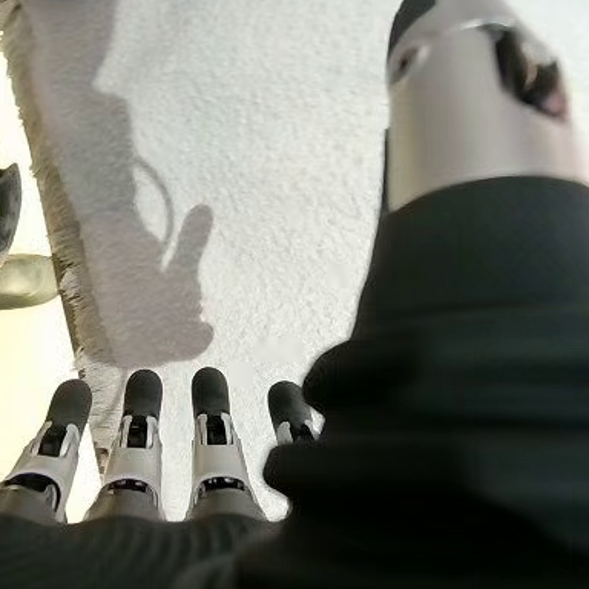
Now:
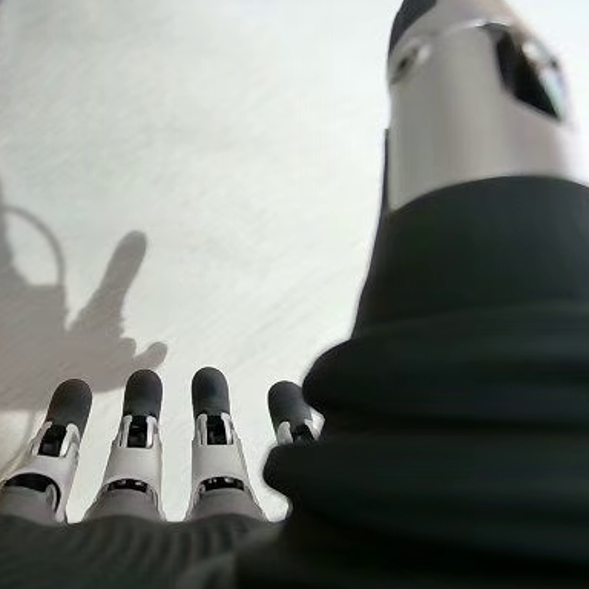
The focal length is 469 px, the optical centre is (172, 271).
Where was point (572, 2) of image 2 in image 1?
out of view
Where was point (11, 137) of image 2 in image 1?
[176, 65]
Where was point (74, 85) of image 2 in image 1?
[255, 16]
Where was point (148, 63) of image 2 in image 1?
[344, 0]
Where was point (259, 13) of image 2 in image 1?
out of view
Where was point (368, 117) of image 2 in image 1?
out of view
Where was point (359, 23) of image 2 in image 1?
out of view
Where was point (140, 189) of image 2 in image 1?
[303, 140]
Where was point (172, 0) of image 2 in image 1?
out of view
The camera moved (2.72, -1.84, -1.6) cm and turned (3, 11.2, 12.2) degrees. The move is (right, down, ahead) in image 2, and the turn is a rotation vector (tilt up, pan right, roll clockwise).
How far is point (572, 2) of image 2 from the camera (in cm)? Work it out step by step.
In image 1: out of view, so can't triangulate
Depth by eye: about 42.7 cm
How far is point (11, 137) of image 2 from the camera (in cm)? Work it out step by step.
In image 1: (176, 65)
Lens distortion: small
Without the rotation = (176, 65) rotated by (-3, -11.2, -12.2) degrees = (43, 102)
Disparity in y = 102 - 137 = -35 px
Pixels from centre = 102 - 271 = -169 px
Depth = (focal length * move down - pixels from centre * move ahead) / disparity = (469 * (-1.84) - (-169) * (-1.6)) / (-35) = (-862.96 - 270.4) / (-35) = -1133.36 / (-35) = 32.4 cm
